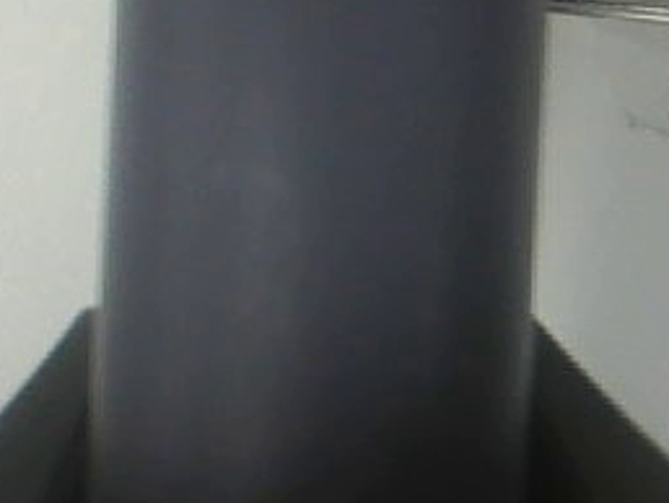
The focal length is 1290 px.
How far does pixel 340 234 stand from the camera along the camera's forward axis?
84mm

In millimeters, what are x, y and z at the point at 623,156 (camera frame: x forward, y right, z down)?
(280, 62, -20)

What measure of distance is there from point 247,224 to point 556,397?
0.101 ft

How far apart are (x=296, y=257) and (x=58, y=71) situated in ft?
0.68

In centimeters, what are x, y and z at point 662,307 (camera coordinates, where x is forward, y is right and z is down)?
(28.7, 7.1, 1.1)

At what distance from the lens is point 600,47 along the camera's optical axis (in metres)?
0.28

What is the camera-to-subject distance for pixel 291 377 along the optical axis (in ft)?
0.28

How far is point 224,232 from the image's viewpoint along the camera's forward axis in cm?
8.4

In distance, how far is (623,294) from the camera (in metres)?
0.29

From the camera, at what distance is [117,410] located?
91 millimetres

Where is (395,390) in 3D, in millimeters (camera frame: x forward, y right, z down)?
(87, 4, 9)

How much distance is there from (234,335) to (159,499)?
12 millimetres

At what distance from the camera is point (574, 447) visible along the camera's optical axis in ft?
0.31

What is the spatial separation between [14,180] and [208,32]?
21.3 centimetres

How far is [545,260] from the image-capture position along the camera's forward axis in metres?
0.29

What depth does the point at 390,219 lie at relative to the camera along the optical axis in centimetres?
8.4

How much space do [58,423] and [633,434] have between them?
0.04m
